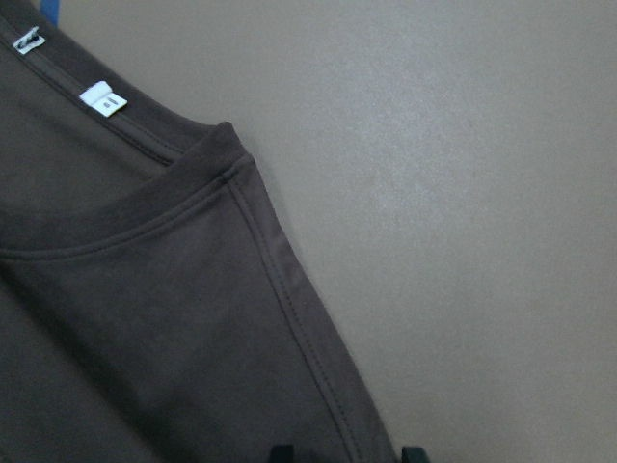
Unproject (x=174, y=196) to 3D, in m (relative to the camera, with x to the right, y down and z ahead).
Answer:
(-0.058, -0.014, 0.191)

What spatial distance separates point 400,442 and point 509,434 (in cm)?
3.9

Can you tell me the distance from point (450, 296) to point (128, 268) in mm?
130

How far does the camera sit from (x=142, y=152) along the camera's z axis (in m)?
0.199

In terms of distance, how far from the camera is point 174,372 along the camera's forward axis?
0.552 ft

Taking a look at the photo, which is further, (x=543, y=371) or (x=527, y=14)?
(x=527, y=14)

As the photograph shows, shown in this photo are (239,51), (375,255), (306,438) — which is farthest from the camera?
(239,51)

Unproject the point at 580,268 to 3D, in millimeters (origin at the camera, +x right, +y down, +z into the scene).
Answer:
(108, 15, 177)

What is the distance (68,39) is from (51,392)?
16.6 centimetres

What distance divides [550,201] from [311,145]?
10.4 centimetres

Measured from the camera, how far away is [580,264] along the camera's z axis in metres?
0.177

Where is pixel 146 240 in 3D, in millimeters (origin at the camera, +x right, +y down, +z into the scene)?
(-68, 4, 185)

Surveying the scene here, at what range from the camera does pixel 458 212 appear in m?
0.186

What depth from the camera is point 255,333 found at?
0.172 m

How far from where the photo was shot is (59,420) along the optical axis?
0.157 meters

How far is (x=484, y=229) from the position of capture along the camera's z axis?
7.22 inches

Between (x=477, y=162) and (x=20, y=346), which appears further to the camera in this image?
(x=477, y=162)

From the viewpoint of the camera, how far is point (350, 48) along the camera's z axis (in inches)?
8.48

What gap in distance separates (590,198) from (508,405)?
0.093 metres

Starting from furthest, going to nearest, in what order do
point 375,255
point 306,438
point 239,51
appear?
1. point 239,51
2. point 375,255
3. point 306,438

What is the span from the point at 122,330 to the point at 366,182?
4.55 inches

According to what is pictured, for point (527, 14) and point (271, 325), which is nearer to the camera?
point (271, 325)

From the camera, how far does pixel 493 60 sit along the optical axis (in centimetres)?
21.1
